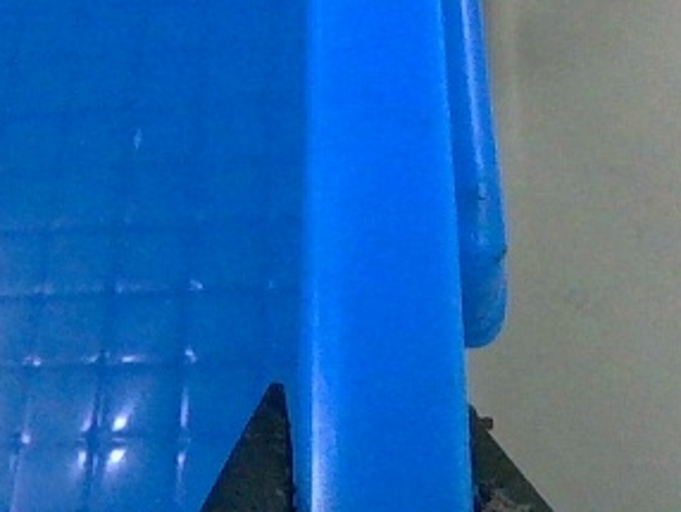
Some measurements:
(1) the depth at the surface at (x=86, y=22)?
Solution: The camera is 29.8 centimeters from the surface at (x=86, y=22).
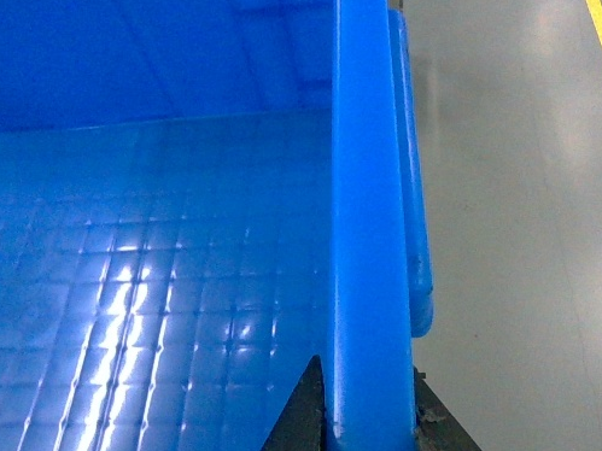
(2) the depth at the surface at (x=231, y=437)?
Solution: The camera is 23.6 centimeters from the surface at (x=231, y=437).
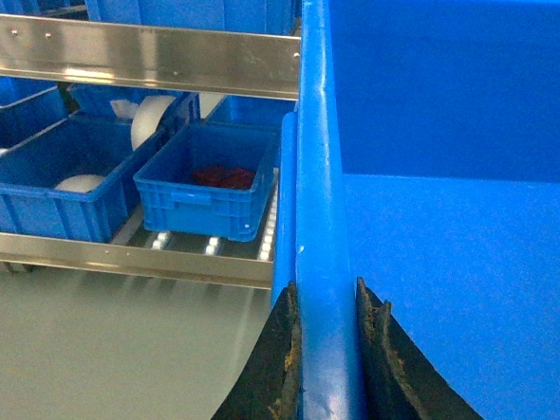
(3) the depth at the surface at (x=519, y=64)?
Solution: The camera is 24.2 centimeters from the surface at (x=519, y=64).
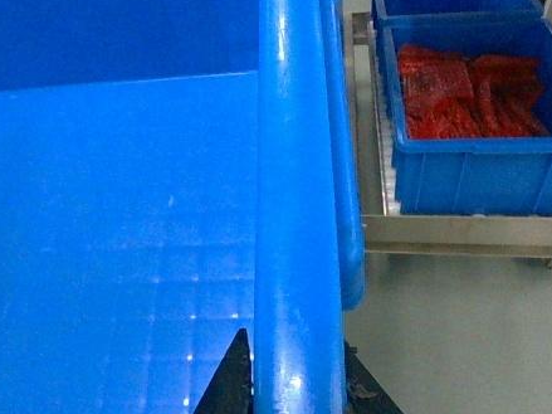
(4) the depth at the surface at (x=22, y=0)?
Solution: The camera is 27.5 centimeters from the surface at (x=22, y=0).
